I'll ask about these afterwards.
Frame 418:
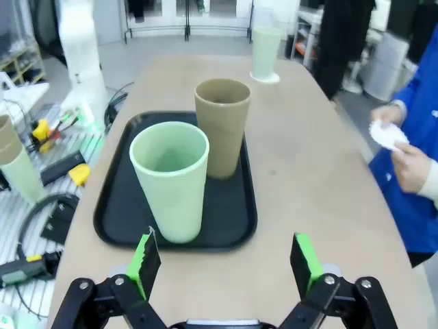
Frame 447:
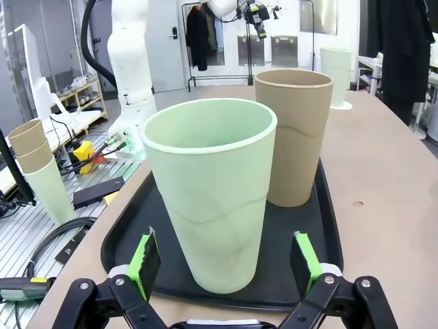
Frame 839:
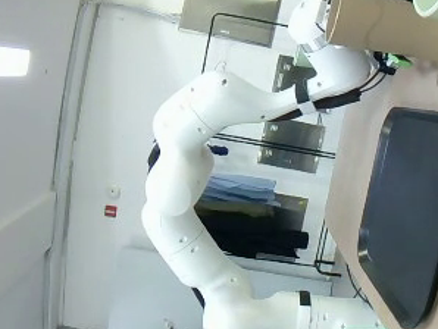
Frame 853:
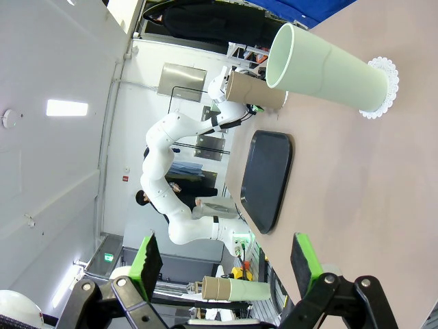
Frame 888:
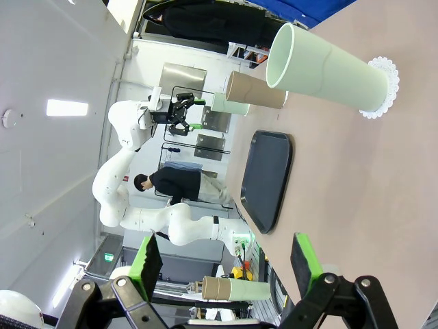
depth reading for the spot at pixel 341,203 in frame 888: 356 millimetres.
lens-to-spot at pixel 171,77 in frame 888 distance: 4228 millimetres.
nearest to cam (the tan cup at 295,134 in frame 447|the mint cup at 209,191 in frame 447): The mint cup.
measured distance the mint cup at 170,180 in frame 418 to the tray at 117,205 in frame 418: 203 millimetres.
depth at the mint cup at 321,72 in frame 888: 257 millimetres.
